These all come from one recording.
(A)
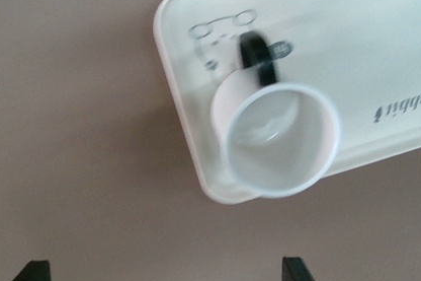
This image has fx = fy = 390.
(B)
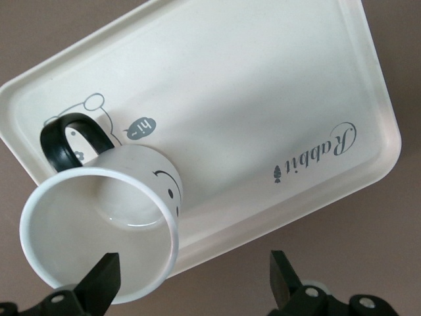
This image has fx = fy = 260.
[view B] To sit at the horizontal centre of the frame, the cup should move right.
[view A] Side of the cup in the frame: right.
